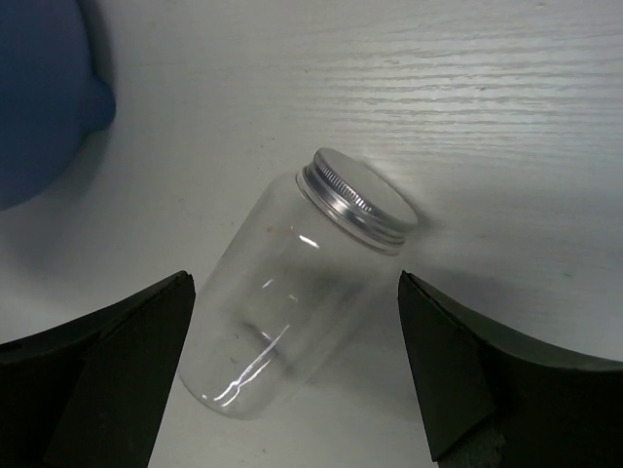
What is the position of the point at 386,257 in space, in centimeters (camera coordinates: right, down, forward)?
(4.0, 1.0, 20.3)

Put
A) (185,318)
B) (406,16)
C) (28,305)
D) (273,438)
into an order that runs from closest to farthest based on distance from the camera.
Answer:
(185,318), (406,16), (273,438), (28,305)

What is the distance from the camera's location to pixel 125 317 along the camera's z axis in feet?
0.319

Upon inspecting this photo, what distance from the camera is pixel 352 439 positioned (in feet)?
0.765

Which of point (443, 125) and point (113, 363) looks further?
point (443, 125)

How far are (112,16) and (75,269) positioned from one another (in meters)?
0.190

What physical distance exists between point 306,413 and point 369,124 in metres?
0.180

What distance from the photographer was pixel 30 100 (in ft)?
0.681

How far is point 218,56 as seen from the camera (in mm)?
219

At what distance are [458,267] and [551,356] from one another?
0.121m

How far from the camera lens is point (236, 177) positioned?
230 mm

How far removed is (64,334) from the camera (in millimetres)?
85

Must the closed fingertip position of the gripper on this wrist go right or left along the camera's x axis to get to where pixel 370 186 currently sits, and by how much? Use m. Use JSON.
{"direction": "right", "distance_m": 0.033}

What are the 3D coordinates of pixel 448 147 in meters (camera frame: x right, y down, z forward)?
(0.065, -0.044, 0.181)

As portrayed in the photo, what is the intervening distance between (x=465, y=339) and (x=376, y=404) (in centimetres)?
15.5

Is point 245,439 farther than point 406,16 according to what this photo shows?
Yes

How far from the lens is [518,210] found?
0.573ft

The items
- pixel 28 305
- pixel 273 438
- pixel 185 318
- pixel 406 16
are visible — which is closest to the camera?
pixel 185 318

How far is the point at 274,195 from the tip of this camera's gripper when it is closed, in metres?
0.077

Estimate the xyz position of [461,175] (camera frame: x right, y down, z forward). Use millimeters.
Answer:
(72, -31, 181)

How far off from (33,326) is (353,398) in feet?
0.992

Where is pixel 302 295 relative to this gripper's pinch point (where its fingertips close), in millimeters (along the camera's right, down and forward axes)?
(1, 15, 65)

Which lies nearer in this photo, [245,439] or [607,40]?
[607,40]

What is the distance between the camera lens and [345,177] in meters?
0.162

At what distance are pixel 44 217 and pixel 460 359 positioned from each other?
33.9 centimetres

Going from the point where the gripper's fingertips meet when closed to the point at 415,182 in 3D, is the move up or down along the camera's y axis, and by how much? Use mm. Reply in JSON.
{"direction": "up", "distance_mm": 45}

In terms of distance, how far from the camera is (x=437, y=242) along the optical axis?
0.629ft
